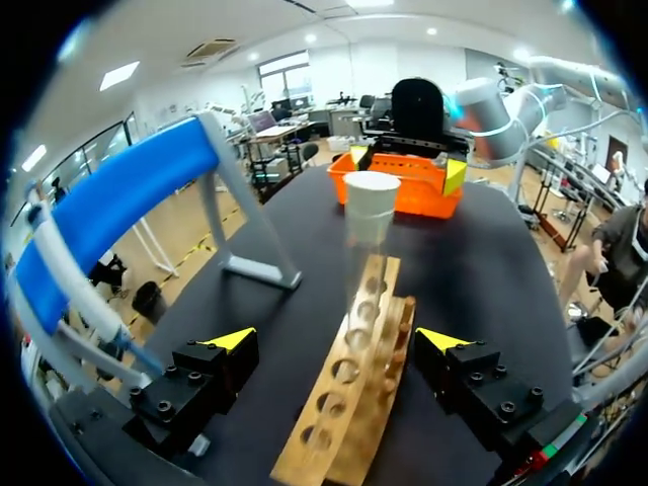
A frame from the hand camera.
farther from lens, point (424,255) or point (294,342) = point (424,255)
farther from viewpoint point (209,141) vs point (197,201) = point (197,201)
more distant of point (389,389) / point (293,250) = point (293,250)
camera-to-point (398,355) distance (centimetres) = 16.3
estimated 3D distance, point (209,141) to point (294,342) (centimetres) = 26.5
